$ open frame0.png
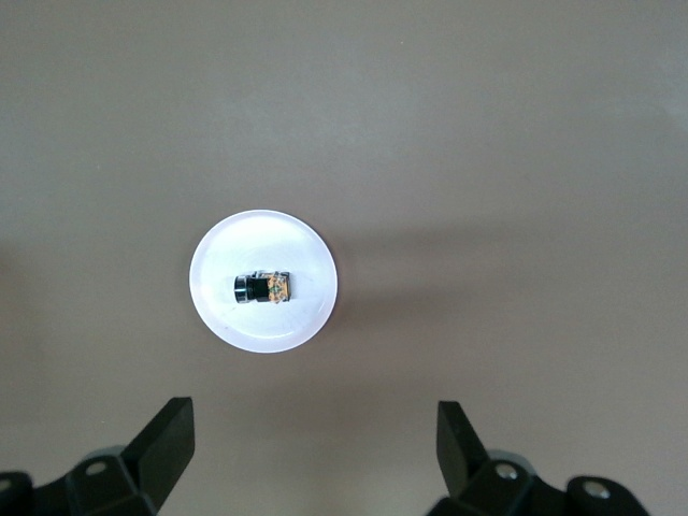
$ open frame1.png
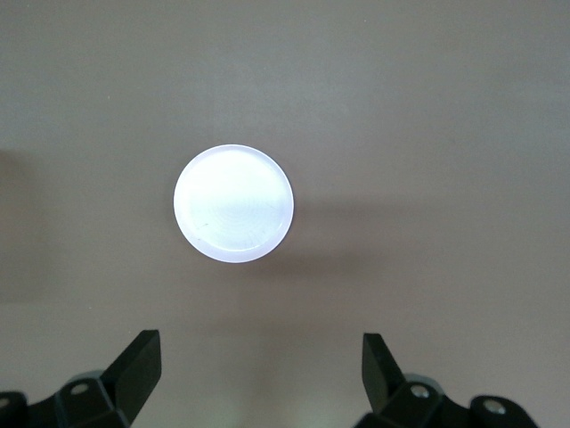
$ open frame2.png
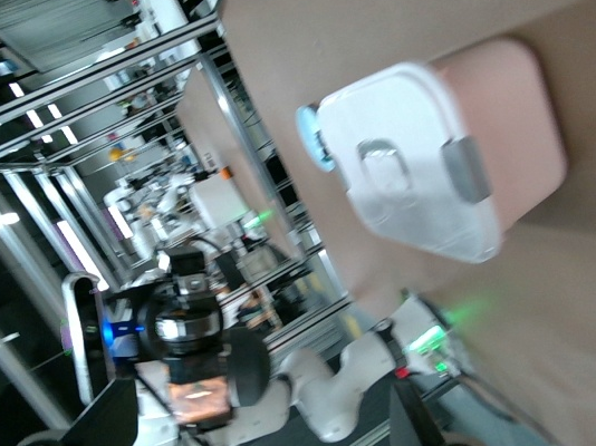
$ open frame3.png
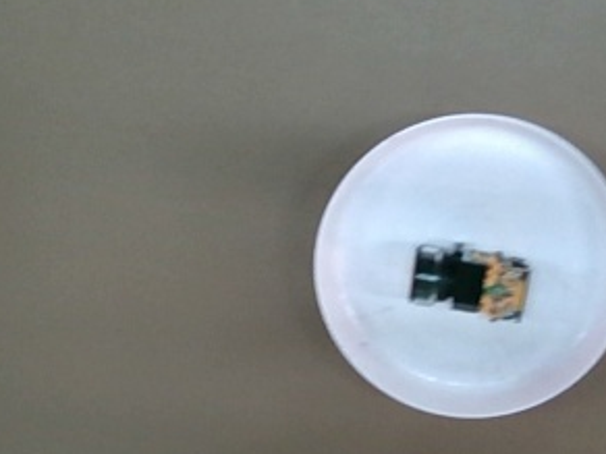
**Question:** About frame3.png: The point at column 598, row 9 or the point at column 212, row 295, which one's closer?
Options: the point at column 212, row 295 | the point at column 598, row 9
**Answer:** the point at column 598, row 9

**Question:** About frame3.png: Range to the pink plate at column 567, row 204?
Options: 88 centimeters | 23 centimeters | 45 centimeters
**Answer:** 45 centimeters

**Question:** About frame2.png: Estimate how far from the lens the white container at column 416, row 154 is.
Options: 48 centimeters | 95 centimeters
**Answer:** 48 centimeters

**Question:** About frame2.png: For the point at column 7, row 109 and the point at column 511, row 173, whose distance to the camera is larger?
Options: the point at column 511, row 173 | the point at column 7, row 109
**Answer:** the point at column 7, row 109

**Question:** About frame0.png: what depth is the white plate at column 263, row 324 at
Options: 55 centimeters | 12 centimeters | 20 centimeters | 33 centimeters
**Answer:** 55 centimeters

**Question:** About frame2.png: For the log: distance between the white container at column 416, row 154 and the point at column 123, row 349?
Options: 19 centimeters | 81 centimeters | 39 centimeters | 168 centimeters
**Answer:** 39 centimeters

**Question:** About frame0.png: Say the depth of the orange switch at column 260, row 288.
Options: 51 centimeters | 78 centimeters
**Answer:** 51 centimeters

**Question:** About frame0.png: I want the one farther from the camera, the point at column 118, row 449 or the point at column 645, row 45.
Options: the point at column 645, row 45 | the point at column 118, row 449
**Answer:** the point at column 118, row 449

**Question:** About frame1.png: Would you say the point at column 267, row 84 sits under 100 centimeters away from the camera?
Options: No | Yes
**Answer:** Yes

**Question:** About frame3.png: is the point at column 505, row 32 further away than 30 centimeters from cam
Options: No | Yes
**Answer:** Yes

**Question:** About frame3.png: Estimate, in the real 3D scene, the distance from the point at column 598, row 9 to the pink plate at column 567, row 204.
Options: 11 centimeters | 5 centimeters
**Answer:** 11 centimeters

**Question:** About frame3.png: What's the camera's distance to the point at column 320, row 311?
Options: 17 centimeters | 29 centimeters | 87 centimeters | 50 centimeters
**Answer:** 50 centimeters

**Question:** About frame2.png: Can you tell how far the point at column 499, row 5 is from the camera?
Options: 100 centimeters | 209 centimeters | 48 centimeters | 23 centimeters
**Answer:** 48 centimeters

